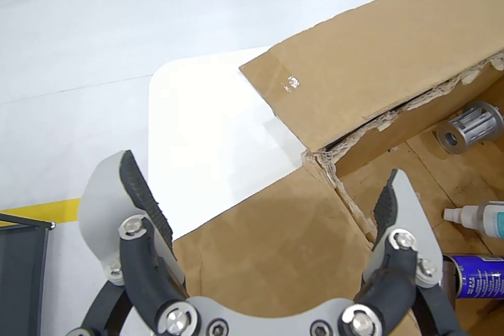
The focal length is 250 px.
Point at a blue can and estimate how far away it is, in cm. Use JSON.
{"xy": [496, 278], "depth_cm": 23.0}
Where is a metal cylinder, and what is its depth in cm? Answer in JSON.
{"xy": [480, 121], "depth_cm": 29.1}
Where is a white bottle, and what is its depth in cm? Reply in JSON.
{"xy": [496, 219], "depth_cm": 23.0}
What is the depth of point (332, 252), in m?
0.142
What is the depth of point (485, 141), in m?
0.330
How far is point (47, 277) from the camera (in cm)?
91.1
